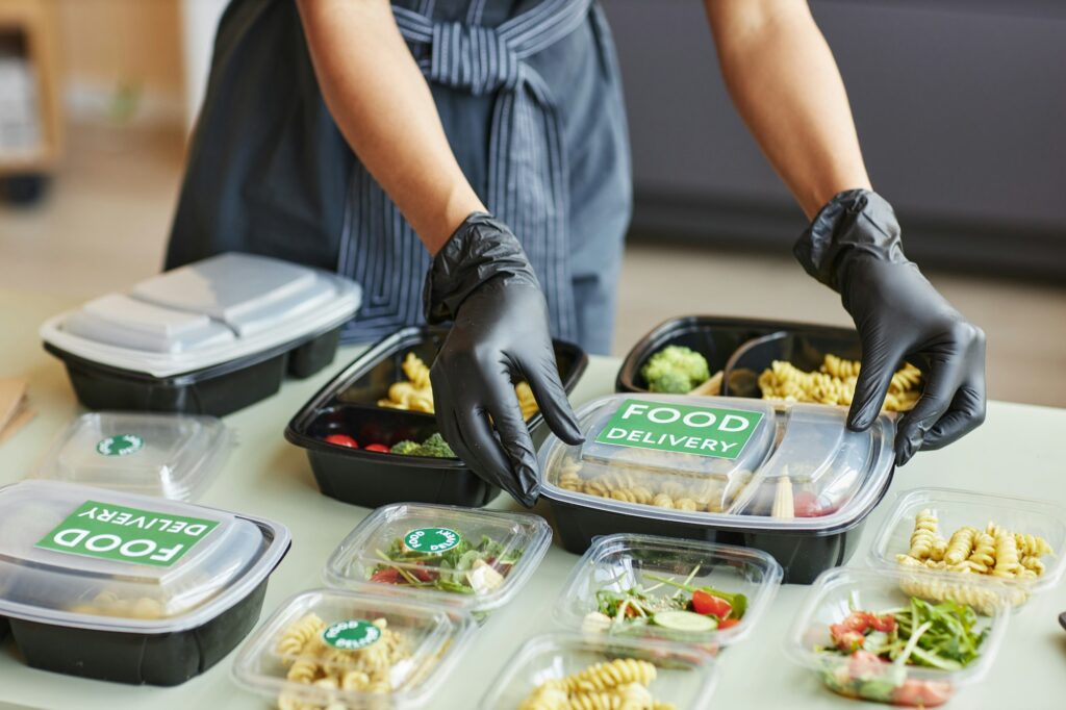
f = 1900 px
[request] The broccoli floret at pixel x=675, y=370: how long? Measure in millimeters.
[reply] 49
[request] What distance separates the black plastic container at pixel x=772, y=542 from the camera? Measure in millimeters.
[reply] 1146
[request] Between the sliced cucumber at pixel x=684, y=622 and the broccoli floret at pixel x=675, y=370, which is nearer the lens?
[reply] sliced cucumber
[request] What's the range from the camera to the black nitrile glove at pixel x=493, y=354? Measure in millimeters.
[reply] 1195
